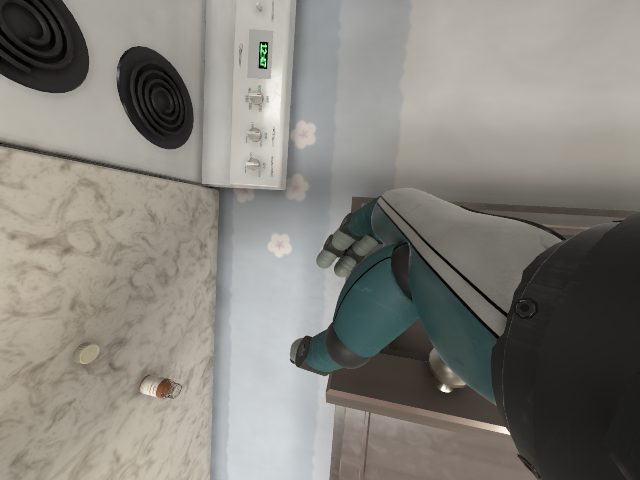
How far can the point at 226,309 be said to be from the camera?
36.58 inches

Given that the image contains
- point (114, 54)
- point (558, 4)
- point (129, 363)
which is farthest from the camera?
point (558, 4)

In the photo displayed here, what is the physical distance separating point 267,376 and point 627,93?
134.7cm

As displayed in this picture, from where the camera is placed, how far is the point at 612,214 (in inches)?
16.16

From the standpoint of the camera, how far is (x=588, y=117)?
2.130ft

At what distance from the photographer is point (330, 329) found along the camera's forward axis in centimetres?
11.2

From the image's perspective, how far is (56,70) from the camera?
433 mm

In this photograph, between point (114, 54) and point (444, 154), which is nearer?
point (114, 54)

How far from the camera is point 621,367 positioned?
30 millimetres

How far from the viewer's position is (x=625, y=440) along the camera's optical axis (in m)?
0.02

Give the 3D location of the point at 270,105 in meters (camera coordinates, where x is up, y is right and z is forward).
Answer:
(0.407, -0.150, 0.744)

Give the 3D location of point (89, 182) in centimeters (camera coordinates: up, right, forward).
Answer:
(11.4, -45.7, 48.8)

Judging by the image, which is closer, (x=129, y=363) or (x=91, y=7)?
(x=91, y=7)

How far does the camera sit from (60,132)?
447mm

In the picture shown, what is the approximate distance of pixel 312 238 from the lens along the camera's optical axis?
0.84 meters

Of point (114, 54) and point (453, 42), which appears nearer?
point (114, 54)

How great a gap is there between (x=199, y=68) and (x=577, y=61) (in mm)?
1057

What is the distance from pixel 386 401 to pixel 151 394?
69.9cm

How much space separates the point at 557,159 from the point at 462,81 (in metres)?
0.34

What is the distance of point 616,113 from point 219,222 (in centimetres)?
119.8

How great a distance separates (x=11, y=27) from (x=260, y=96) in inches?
18.19

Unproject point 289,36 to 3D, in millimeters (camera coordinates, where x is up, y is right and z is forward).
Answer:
(610, -91, 737)

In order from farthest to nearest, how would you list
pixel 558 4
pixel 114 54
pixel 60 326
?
pixel 558 4 > pixel 114 54 > pixel 60 326
